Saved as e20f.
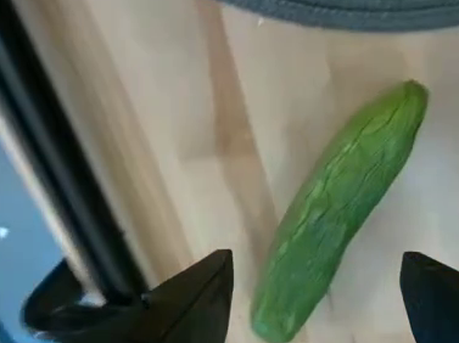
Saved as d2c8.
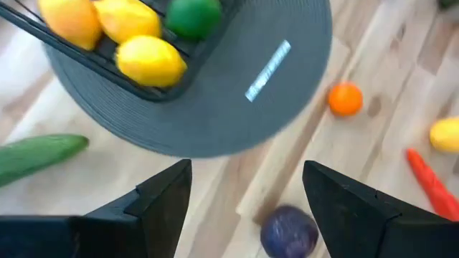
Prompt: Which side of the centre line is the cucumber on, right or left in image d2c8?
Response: left

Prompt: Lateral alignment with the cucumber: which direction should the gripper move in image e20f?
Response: right

